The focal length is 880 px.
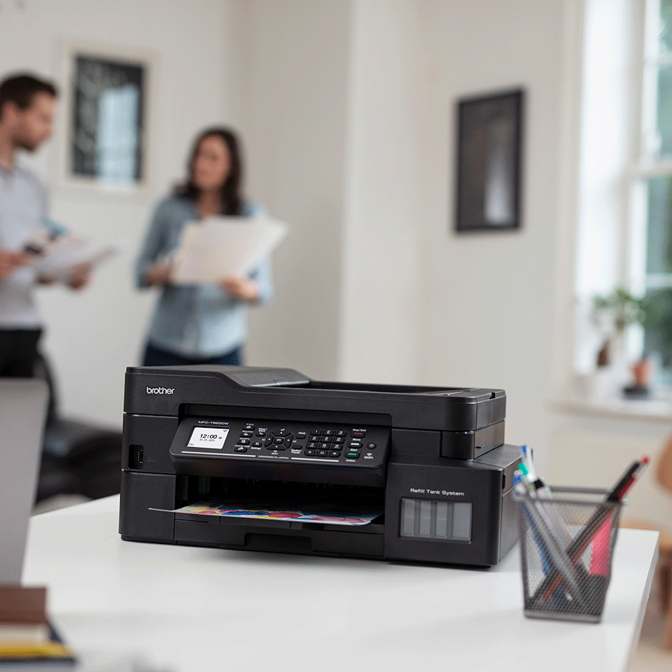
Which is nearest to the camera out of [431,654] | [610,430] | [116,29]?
[431,654]

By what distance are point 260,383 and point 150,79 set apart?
3222 millimetres

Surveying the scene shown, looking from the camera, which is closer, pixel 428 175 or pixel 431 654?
pixel 431 654

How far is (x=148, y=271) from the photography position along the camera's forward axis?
309 cm

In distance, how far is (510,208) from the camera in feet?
11.9

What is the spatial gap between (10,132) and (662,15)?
254 cm

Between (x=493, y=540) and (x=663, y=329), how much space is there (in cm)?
273

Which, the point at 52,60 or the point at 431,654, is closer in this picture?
the point at 431,654

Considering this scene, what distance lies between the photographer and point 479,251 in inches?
148

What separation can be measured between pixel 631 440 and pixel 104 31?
2860 millimetres

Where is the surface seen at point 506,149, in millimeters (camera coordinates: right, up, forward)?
(708, 775, 3650)

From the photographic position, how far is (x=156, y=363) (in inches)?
122

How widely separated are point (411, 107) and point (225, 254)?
140 cm

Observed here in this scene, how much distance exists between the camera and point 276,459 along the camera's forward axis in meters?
1.08

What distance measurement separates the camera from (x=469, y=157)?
379cm

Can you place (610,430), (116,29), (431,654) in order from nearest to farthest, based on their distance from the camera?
1. (431,654)
2. (610,430)
3. (116,29)

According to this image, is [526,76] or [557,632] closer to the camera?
[557,632]

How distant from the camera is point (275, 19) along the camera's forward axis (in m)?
4.07

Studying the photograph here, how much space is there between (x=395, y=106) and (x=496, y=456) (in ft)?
9.47

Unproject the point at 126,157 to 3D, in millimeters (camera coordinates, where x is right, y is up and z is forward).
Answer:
(-968, 823, 4059)

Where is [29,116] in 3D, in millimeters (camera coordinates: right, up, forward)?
(-1008, 721, 2887)

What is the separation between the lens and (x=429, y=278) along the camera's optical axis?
3.95m

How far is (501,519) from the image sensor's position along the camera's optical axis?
1065 millimetres
